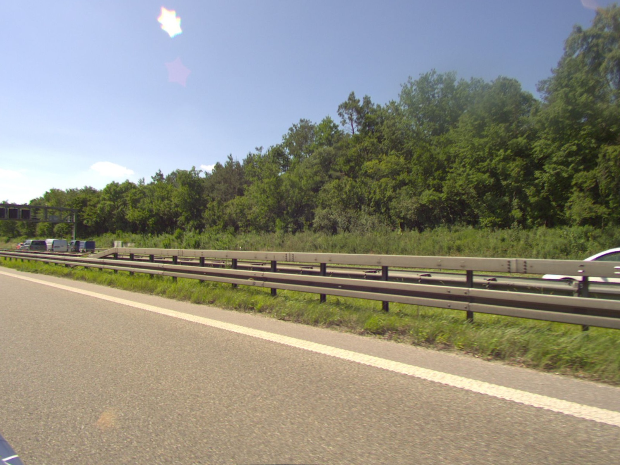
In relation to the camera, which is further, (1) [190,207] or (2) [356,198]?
(1) [190,207]

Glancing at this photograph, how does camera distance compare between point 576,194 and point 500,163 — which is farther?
point 500,163

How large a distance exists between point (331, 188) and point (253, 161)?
22.5m

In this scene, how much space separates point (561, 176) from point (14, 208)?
8332cm

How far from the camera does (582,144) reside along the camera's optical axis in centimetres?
2776

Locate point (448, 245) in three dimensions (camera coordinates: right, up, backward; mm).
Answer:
(9992, -926, -28833)

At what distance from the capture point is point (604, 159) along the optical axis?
3033 cm

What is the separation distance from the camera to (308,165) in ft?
168

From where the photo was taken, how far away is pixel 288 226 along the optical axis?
43.6 m

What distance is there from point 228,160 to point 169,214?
15.0 metres

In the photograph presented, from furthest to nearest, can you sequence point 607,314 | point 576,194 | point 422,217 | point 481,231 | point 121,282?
point 422,217 → point 481,231 → point 576,194 → point 121,282 → point 607,314

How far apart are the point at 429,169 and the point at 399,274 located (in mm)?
29376

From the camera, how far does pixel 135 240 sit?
61.2 m

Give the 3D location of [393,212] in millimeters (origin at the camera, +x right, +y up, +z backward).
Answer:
(7638, 1773, -36412)

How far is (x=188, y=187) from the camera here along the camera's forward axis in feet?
186

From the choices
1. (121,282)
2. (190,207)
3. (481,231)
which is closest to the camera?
(121,282)

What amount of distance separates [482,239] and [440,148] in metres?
11.1

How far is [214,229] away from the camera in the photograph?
49.5 metres

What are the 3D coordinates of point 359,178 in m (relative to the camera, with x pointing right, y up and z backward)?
(5.61, 6.09, -44.90)

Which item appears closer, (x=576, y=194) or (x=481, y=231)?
(x=576, y=194)

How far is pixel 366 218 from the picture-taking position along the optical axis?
3772cm

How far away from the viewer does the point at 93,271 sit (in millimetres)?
13697

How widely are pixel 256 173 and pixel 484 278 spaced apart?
5235 centimetres
